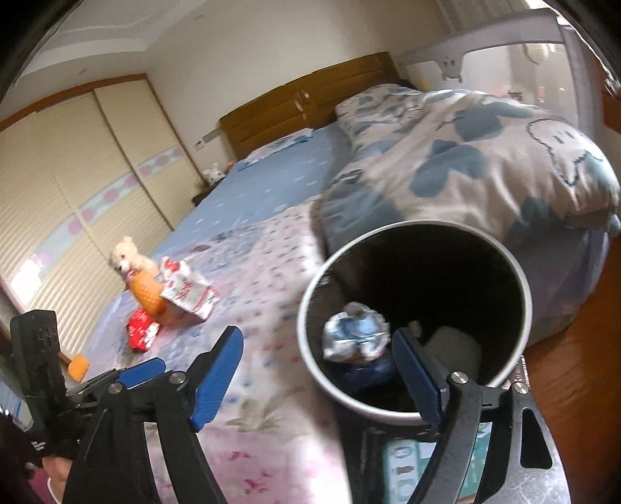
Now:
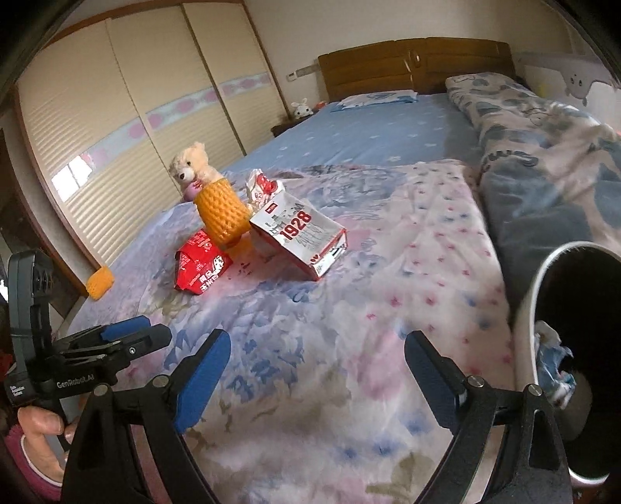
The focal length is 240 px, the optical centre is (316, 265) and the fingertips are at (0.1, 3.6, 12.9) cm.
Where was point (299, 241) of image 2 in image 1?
[187, 300]
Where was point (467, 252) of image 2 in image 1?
[286, 275]
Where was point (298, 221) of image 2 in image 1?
[185, 288]
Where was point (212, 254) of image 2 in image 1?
[148, 322]
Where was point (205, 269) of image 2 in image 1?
[146, 333]
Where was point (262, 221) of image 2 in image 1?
[167, 293]
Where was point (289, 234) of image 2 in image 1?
[182, 297]
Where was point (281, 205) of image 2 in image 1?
[176, 280]
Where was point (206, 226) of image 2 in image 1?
[141, 305]
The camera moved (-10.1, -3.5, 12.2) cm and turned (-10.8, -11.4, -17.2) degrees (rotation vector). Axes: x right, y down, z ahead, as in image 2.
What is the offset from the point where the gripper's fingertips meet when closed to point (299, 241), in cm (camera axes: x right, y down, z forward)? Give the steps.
Match in image 1: (187, 300)
Lens distortion: too large to triangulate
Depth by eye ≈ 20.4 cm
Right of the camera = (x − centre x) × depth / focal length = (299 − 316) × 20.4 / 240 = -1.4 cm
Down from the camera = (y − centre y) × depth / focal length = (241 − 265) × 20.4 / 240 = -2.0 cm
Offset = (right, down, depth) − fingertips = (-1.4, -2.0, 20.4) − (0.1, 3.6, 12.9) = (-1.5, -5.6, 7.5) cm
Between the fingers? no
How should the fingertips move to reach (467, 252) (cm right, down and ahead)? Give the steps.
Match in image 1: (286, 275)
Lens distortion: too large to triangulate
Depth by eye ≈ 17.6 cm
Right of the camera ≈ 13.0 cm
Down from the camera ≈ -1.1 cm
Offset = (right, down, depth) − fingertips = (13.0, -1.1, 17.6) − (0.1, 3.6, 12.9) = (12.9, -4.7, 4.7) cm
Between the fingers? no
